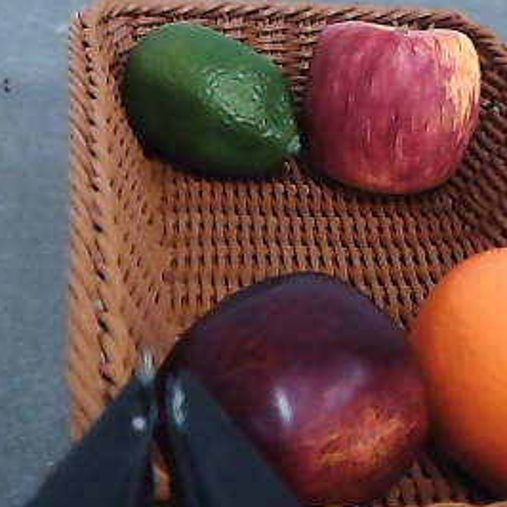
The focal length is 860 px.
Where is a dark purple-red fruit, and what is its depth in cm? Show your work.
Location: (300, 387)
Edges: (233, 296), (407, 469)
Size in the image = sqrt((407 - 233)**2 + (469 - 296)**2) = 245 px
Real size ~ 5.9 cm
Depth = focal length * real size / size in the image = 860 * 5.9 / 245 = 20.7 cm
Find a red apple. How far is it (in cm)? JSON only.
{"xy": [389, 107], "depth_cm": 33.5}
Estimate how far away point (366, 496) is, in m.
0.207
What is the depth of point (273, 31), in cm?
40.6
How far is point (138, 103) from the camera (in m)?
0.370
